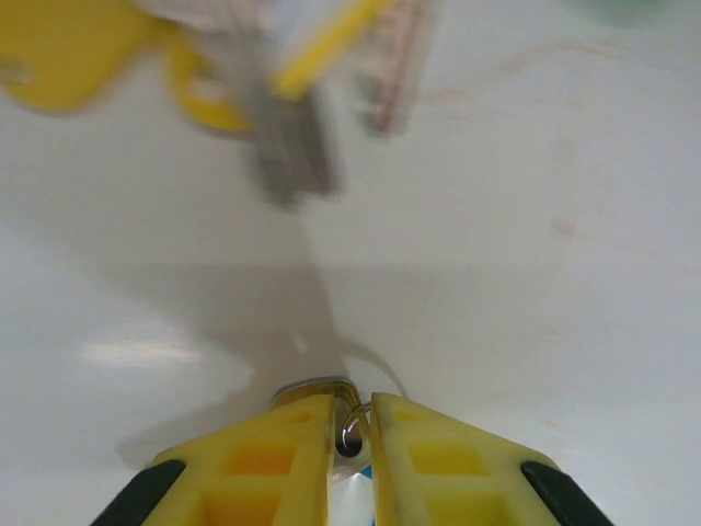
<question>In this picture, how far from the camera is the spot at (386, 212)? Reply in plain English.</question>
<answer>0.086 metres or so.</answer>
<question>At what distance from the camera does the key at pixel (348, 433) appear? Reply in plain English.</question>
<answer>Depth: 0.092 metres.</answer>
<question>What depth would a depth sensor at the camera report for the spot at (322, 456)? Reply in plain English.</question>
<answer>I'd say 0.067 metres.</answer>
